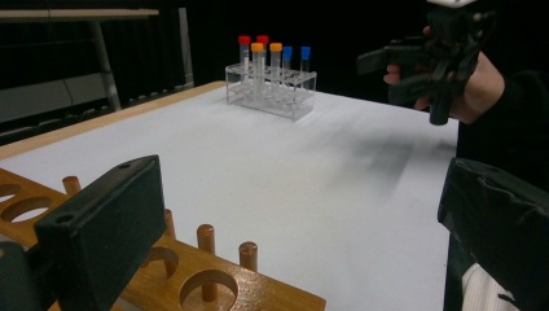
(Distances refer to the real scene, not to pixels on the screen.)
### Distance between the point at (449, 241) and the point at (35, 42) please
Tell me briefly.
Somewhere around 87.0 inches.

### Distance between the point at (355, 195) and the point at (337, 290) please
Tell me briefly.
Somewhere around 5.0 inches.

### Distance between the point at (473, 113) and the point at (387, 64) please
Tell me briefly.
Somewhere around 5.1 inches.

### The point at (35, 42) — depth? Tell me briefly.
Depth: 64.3 inches.

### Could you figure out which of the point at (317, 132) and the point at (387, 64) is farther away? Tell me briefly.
The point at (317, 132) sits farther back.

